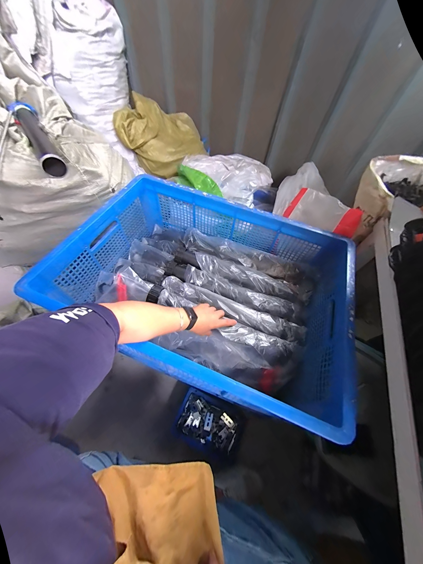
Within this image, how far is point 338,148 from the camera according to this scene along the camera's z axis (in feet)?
3.329

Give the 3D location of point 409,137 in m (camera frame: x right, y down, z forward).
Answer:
(0.867, -0.636, 0.863)

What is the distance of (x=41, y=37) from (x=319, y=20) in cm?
109.4

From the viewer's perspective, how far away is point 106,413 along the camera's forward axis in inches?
28.80

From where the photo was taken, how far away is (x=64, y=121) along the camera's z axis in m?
0.696

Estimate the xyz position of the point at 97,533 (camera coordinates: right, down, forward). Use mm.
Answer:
(-111, 245, 191)

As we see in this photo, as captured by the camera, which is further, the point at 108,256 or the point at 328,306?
the point at 108,256

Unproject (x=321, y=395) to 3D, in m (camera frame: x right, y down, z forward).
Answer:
(0.260, 0.270, 0.466)

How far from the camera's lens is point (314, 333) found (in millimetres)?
629

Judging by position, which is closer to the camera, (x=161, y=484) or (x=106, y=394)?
(x=161, y=484)

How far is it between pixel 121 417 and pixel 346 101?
1.644m

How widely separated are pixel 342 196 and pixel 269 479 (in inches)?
53.44

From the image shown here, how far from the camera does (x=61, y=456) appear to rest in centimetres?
19.1

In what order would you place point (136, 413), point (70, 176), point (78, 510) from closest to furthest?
1. point (78, 510)
2. point (70, 176)
3. point (136, 413)

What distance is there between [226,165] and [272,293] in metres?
0.752

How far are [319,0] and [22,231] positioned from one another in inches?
51.98

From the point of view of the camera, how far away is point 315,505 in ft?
2.019

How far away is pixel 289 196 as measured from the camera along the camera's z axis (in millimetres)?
866

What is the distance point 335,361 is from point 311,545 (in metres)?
0.525

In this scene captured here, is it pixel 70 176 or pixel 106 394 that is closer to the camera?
pixel 70 176

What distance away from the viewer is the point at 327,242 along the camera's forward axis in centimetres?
66.3

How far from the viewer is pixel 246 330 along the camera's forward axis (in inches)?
23.93

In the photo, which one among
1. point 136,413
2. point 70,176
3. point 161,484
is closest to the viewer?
point 161,484
